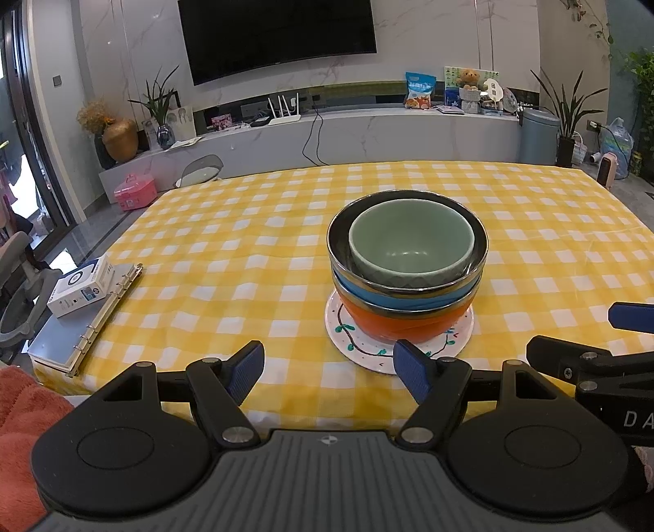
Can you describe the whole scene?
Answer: Nested bowls sit on a patterned plate on a table with a yellow checked tablecloth, with a binder and a small white box near the left edge. Behind the table is a low ledge holding plants, a snack bag and other small items, with a dark screen on the marble-look wall above it. Black gripper parts with blue tips fill the bottom of the view.
Compare the depth of the plate at (352, 342) and the surface at (169, 84). Which is farther?
Answer: The surface at (169, 84)
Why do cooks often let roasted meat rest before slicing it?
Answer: Resting helps the meat hold on to more of its juices when it is cut.
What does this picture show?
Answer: A robot gripper faces a stack of bowls on a plate, set on a table with a yellow and white checked cloth.
Any idea how far the surface at (454, 145) is from the plate at (352, 342)? Round it. Don't use digits.
Answer: One hundred sixty-seven centimetres
